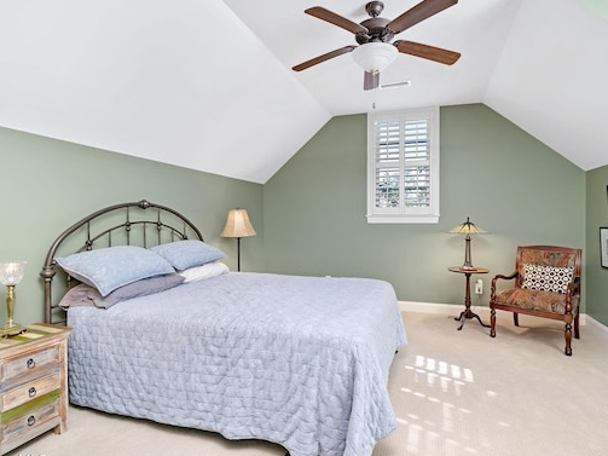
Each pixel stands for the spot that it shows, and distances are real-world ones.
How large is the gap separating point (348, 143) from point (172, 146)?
256cm

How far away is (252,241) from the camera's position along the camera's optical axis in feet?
17.7

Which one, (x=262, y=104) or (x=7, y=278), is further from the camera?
(x=262, y=104)

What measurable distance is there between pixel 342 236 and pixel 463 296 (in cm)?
184

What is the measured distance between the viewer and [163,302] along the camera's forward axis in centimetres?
249

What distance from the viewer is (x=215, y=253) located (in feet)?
12.2

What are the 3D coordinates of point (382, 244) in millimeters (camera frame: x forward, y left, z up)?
(5066, -1129, -241)

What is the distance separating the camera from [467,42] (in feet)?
9.86

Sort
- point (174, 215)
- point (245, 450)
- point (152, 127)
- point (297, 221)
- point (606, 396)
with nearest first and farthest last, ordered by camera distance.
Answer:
1. point (245, 450)
2. point (606, 396)
3. point (152, 127)
4. point (174, 215)
5. point (297, 221)

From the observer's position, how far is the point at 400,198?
4947 millimetres

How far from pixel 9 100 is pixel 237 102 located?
5.89 ft

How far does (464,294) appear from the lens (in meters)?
4.68

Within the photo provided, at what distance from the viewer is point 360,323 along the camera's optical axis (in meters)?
2.04

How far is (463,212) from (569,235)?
126cm

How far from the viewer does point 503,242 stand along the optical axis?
453 cm

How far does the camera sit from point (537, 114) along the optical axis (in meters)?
3.74

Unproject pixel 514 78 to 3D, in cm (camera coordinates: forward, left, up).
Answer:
(342, -208, 147)

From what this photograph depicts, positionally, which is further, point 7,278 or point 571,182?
point 571,182

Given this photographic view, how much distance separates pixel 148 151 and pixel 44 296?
4.95 ft

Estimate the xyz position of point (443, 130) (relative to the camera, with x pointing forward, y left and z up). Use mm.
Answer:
(4738, -1881, 1318)

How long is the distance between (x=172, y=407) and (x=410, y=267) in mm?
3591

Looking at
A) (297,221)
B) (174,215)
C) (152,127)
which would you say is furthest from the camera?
(297,221)

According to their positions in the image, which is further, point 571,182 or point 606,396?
point 571,182
